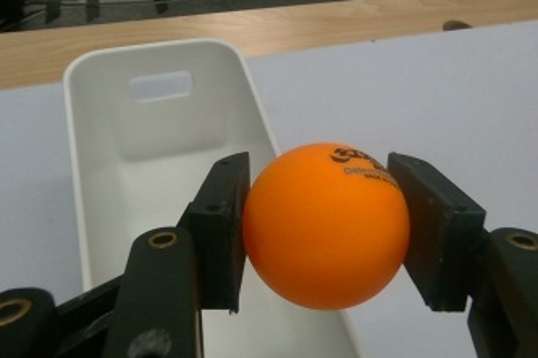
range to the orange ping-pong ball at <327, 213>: 7.8 cm
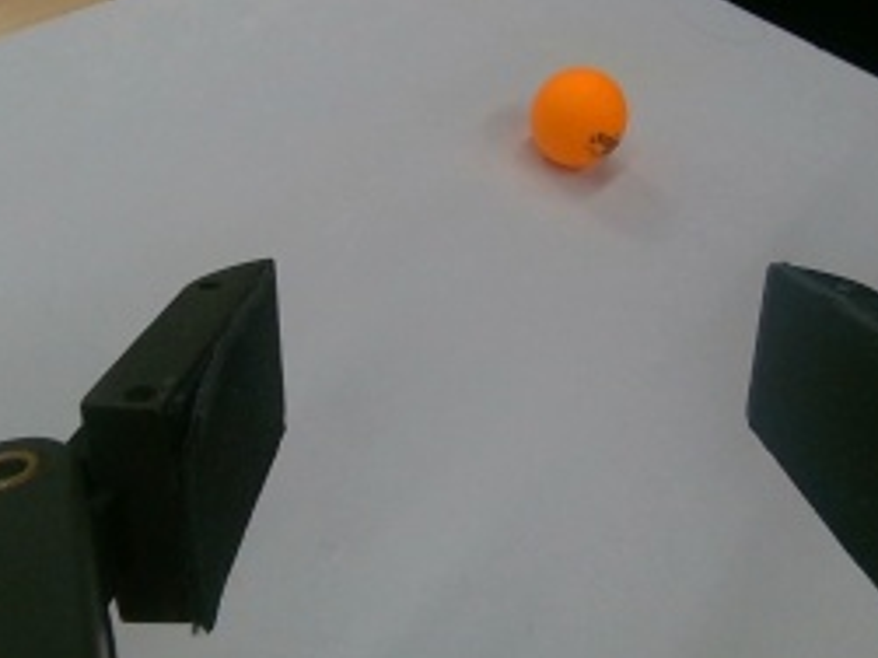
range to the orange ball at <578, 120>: 30.3 cm
